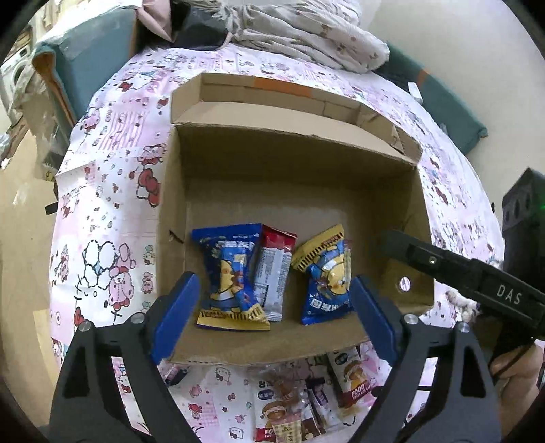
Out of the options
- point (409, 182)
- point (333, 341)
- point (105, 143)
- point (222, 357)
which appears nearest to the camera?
point (222, 357)

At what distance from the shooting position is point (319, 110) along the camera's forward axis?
32.8cm

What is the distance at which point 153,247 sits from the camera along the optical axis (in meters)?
0.224

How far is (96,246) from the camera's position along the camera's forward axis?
0.196 metres

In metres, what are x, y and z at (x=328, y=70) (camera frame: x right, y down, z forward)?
(0.216, -0.584, 0.657)

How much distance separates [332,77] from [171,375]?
34.78 inches

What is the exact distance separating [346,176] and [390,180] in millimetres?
72

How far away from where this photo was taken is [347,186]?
285 millimetres

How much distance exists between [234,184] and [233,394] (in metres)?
0.251

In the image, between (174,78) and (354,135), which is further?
(174,78)

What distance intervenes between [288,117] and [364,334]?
0.242m

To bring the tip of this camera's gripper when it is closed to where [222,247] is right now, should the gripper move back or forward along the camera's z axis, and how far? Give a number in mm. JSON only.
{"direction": "forward", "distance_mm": 67}

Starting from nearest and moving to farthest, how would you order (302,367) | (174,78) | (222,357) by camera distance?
(222,357), (302,367), (174,78)

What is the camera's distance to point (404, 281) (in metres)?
0.247

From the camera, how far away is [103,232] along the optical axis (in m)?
0.207

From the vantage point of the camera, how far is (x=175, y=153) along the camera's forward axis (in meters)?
0.153

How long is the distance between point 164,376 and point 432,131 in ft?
3.692

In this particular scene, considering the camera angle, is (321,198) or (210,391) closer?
(210,391)

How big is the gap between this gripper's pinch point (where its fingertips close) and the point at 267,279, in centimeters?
9.8

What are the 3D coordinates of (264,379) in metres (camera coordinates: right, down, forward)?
(-0.010, 0.174, 0.178)

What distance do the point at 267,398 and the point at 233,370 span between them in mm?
50

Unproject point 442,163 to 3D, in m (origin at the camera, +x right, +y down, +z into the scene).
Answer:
(0.593, -0.193, 0.543)

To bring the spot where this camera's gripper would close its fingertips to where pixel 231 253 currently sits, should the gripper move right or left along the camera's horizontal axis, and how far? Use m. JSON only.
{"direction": "left", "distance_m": 0.040}

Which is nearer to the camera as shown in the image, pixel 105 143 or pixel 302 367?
pixel 302 367

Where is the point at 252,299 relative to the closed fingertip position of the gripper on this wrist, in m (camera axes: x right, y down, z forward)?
(-0.021, 0.047, 0.071)

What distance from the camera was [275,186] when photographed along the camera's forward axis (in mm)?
268

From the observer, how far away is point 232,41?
2.108 feet
